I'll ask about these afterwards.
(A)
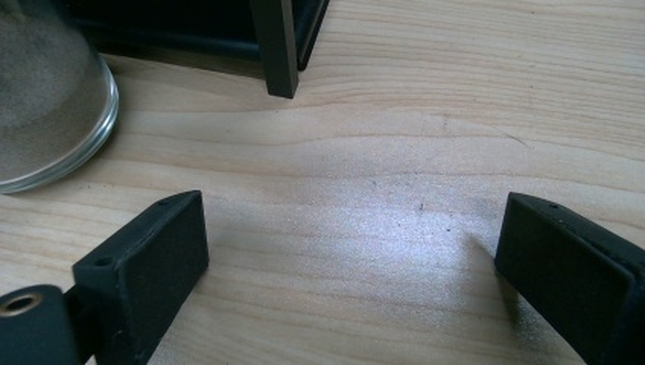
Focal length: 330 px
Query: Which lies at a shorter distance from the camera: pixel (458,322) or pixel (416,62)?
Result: Pixel (458,322)
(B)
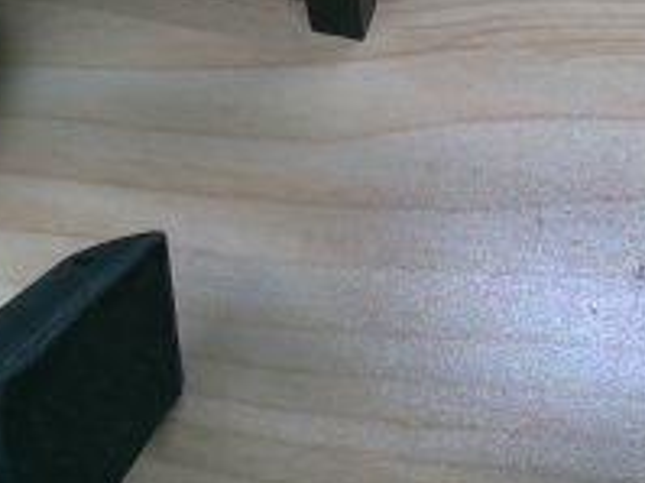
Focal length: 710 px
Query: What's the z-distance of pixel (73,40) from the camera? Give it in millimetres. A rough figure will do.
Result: 115 mm
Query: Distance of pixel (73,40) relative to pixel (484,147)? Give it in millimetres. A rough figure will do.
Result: 66 mm
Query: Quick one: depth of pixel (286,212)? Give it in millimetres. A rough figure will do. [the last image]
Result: 97 mm
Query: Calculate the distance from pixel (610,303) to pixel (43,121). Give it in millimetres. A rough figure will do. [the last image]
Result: 84 mm
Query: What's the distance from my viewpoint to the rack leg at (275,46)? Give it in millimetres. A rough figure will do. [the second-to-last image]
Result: 90 mm
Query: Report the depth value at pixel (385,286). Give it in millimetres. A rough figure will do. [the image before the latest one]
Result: 82 mm
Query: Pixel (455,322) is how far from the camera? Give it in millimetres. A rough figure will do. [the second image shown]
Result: 87 mm
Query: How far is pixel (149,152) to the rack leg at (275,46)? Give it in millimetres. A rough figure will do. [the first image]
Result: 50 mm
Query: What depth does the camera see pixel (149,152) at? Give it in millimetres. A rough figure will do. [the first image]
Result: 101 mm
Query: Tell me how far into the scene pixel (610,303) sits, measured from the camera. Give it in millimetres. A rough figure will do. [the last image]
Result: 84 mm
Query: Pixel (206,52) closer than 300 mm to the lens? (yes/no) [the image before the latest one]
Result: Yes
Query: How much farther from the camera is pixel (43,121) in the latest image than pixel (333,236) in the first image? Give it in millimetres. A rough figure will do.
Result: 21 mm
